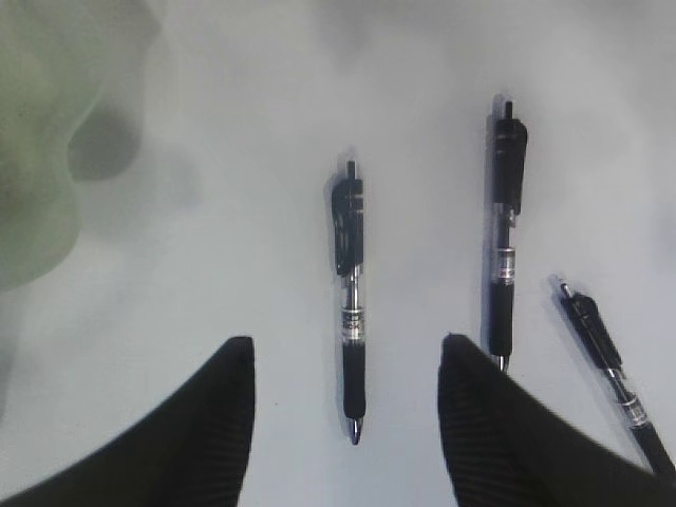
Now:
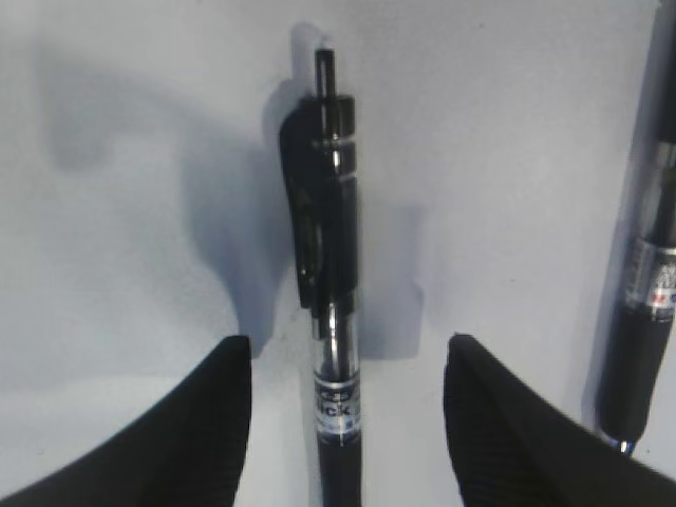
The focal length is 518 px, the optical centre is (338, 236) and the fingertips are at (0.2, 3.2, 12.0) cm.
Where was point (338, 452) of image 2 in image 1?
[353, 351]
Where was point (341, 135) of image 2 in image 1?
[357, 194]
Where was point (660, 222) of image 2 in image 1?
[500, 238]
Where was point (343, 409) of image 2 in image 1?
[356, 325]
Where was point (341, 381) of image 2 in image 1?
[355, 309]
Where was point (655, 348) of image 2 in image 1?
[507, 299]
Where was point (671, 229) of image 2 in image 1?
[504, 241]
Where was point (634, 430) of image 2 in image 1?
[507, 350]
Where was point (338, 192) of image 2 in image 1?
[355, 217]
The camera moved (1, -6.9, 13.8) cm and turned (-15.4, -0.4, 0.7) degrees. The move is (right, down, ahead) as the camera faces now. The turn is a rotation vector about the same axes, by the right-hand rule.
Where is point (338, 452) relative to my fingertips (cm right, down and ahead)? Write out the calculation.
Match in image 1: (353, 351)
Lens distortion: small
Corrected for the turn = (353, 351) rotated by (15.4, 0.4, -0.7) degrees = (357, 210)
Parallax in y = 210 - 452 = -242 px
Pixels from centre = 210 - 236 = -26 px
Depth = (focal length · move down - pixels from centre · move ahead) / parallax = (518 · (-6.9) - (-26) · 13.8) / (-242) = (-3574.2 - (-358.8)) / (-242) = -3215.4 / (-242) = 13.3 cm
Right of the camera = (x - centre x) · depth / focal length = (338 - 338) · 13.3 / 518 = 0.0 cm
Down from the camera = (y - centre y) · depth / focal length = (452 - 236) · 13.3 / 518 = 5.5 cm
Offset = (right, down, depth) - fingertips = (0.0, 5.5, 13.3) - (0.2, 3.2, 12.0) = (-0.2, 2.3, 1.3) cm
Would closing now pinch that exact spot? no
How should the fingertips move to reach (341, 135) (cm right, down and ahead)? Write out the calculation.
Match in image 1: (357, 194)
Lens distortion: small
Corrected for the turn = (357, 194) rotated by (15.4, 0.4, -0.7) degrees = (360, 47)
Parallax in y = 47 - 135 = -88 px
Pixels from centre = 47 - 236 = -189 px
Depth = (focal length · move down - pixels from centre · move ahead) / parallax = (518 · (-6.9) - (-189) · 13.8) / (-88) = (-3574.2 - (-2608.2)) / (-88) = -966 / (-88) = 11.0 cm
Right of the camera = (x - centre x) · depth / focal length = (341 - 338) · 11.0 / 518 = 0.1 cm
Down from the camera = (y - centre y) · depth / focal length = (135 - 236) · 11.0 / 518 = -2.1 cm
Offset = (right, down, depth) - fingertips = (0.1, -2.1, 11.0) - (0.2, 3.2, 12.0) = (-0.1, -5.3, -1.0) cm
Would closing now pinch that exact spot? no
